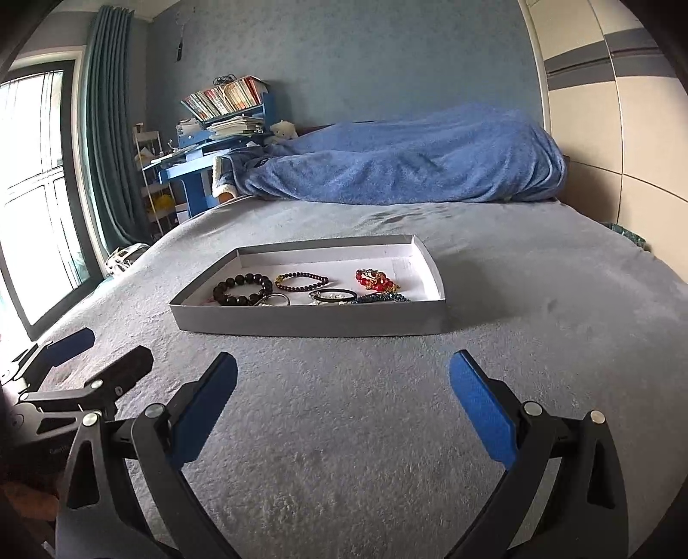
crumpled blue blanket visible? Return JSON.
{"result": true}

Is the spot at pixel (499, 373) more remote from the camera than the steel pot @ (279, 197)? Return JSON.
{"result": null}

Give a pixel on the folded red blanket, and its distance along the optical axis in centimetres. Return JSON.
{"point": null, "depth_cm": null}

